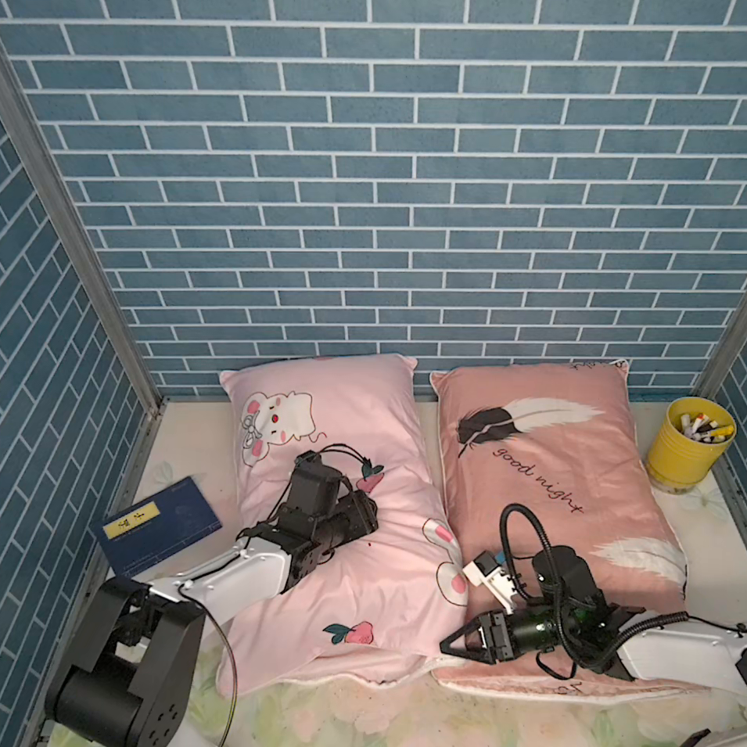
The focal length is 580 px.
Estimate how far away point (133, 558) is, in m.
0.98
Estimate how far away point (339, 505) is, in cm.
84.2
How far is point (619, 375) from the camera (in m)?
1.19
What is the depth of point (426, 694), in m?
0.85
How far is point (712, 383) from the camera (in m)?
1.21
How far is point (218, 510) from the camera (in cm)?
105.2
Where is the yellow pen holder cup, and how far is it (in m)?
(691, 437), 0.994 m
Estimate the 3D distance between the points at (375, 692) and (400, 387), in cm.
55.3
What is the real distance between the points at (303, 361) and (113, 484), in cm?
44.5
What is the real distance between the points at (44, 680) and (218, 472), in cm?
43.3
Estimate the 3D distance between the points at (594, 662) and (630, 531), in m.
0.33
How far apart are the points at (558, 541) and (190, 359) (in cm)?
81.2
